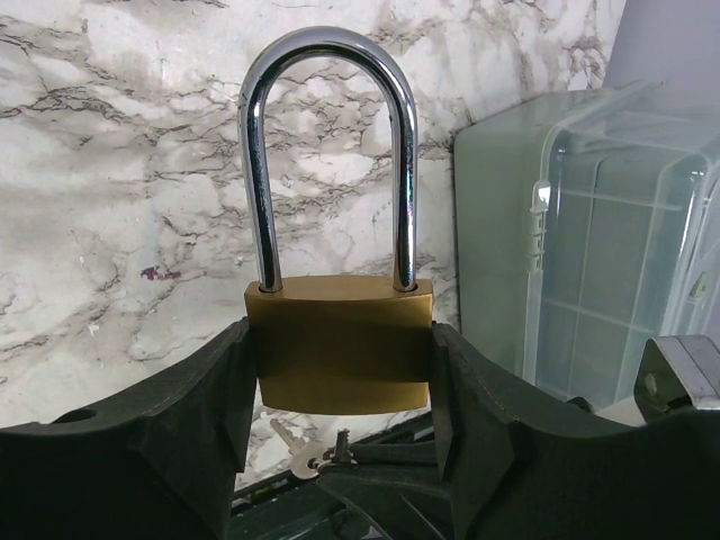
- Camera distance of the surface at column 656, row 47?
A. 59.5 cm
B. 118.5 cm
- A
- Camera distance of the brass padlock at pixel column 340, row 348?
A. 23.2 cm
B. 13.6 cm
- B
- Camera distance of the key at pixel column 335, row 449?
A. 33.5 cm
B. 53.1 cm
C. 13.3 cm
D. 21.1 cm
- D
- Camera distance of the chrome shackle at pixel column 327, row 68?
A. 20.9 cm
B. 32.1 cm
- B
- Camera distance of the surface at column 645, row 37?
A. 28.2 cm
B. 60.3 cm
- B
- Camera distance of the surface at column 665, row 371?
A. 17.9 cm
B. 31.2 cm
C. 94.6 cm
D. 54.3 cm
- A
